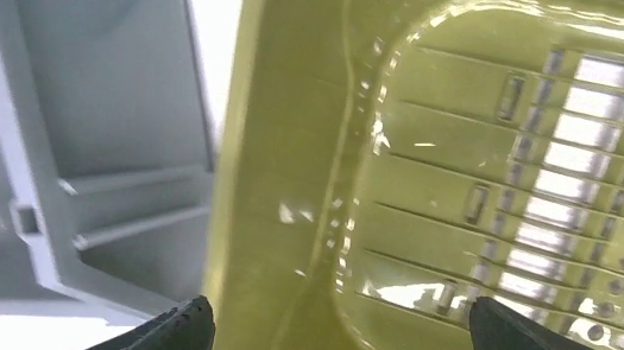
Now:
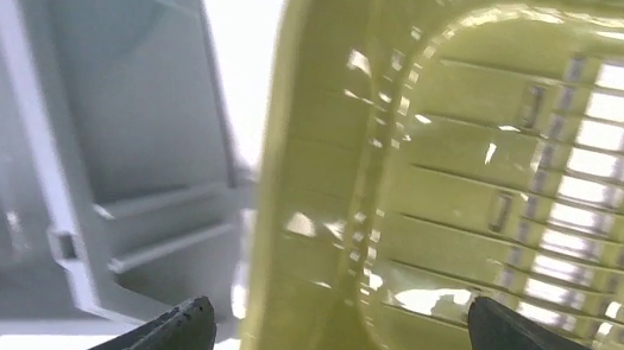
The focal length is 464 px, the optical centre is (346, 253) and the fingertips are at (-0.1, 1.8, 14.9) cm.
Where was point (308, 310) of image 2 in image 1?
[277, 297]
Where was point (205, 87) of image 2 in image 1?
[184, 69]
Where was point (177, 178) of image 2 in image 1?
[151, 158]
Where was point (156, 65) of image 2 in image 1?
[133, 43]
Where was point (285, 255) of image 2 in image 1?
[252, 240]
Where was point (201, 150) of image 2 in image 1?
[178, 132]
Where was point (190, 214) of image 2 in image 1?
[164, 194]
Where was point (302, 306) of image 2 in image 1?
[271, 293]
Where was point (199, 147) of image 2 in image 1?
[175, 129]
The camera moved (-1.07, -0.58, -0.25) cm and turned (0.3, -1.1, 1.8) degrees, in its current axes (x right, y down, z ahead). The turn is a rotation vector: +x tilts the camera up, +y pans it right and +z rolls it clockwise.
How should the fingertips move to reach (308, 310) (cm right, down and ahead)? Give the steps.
Match in image 1: (277, 297)
Lens distortion: small
With the camera's turn undone = (277, 297) rotated by (-0.3, 1.1, -1.8) degrees = (287, 301)
Disparity in x = 287 - 308 = -21 px
Pixels from centre = 287 - 346 = -59 px
Depth = (focal length * move right - pixels from centre * move ahead) / disparity = (464 * (-1.07) - (-59) * (-0.25)) / (-21) = (-496.48 - 14.75) / (-21) = -511.23 / (-21) = 24.3 cm
Right of the camera = (x - centre x) * depth / focal length = (308 - 346) * 24.3 / 464 = -2.0 cm
Down from the camera = (y - centre y) * depth / focal length = (310 - 253) * 24.3 / 464 = 3.0 cm
Offset = (right, down, depth) - fingertips = (-2.0, 3.0, 24.3) - (-0.1, 1.8, 14.9) = (-1.9, 1.2, 9.4) cm
If I closed now, would that point be between the fingertips? no
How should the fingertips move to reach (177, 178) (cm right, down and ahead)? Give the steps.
Match in image 1: (151, 158)
Lens distortion: small, but the point shifts too little to triangulate reliably
Depth: about 27.5 cm
Right of the camera = (x - centre x) * depth / focal length = (177 - 346) * 27.5 / 464 = -10.0 cm
Down from the camera = (y - centre y) * depth / focal length = (178 - 253) * 27.5 / 464 = -4.4 cm
Offset = (right, down, depth) - fingertips = (-10.0, -4.4, 27.5) - (-0.1, 1.8, 14.9) = (-9.9, -6.2, 12.6) cm
If I closed now, would that point be between the fingertips? no
